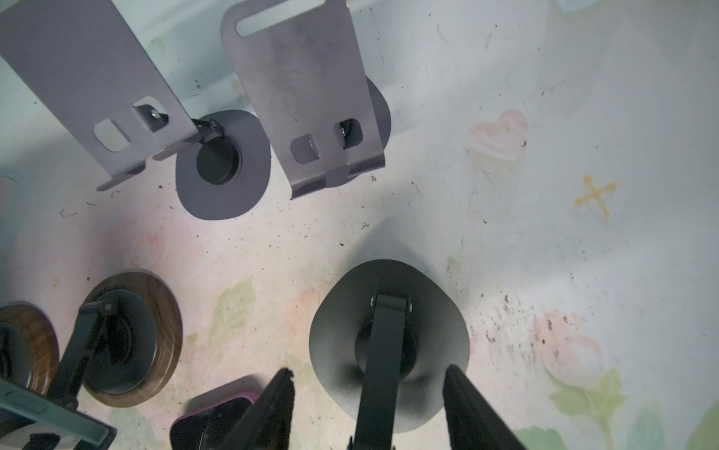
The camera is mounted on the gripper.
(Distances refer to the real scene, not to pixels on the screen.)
The distance separating the spot at pixel (281, 233) and the spot at pixel (322, 432) is roughly thirteen centimetres.
The spot at pixel (310, 288) appears at a camera distance of eighteen centimetres.
Seen from the camera, the dark stand located at (435, 331) lies at a depth of fourteen centimetres.
